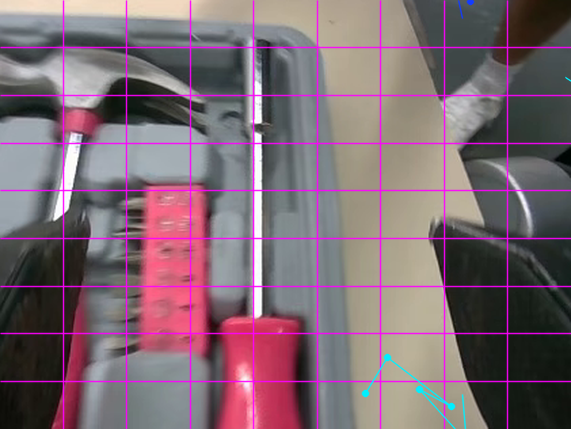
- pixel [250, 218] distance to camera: 14.4 cm
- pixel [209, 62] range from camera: 17.8 cm
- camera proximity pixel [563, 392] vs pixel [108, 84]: Pixel [563, 392]
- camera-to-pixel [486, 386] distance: 8.2 cm
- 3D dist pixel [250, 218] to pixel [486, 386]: 7.8 cm
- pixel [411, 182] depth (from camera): 16.9 cm
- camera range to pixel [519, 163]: 34.4 cm
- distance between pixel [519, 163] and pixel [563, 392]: 30.5 cm
